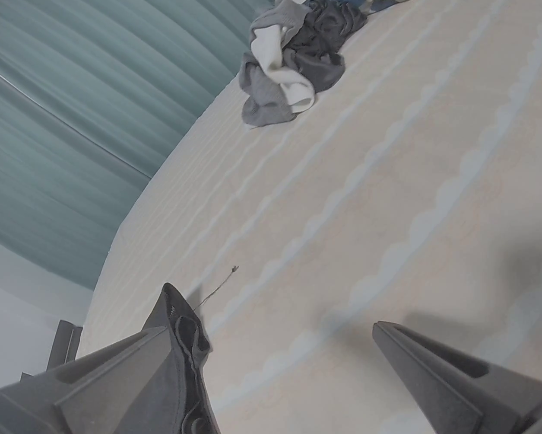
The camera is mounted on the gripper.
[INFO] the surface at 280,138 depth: 12.5 inches
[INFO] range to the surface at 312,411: 4.4 inches
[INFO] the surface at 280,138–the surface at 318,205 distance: 6.2 inches
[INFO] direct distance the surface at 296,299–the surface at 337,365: 2.3 inches
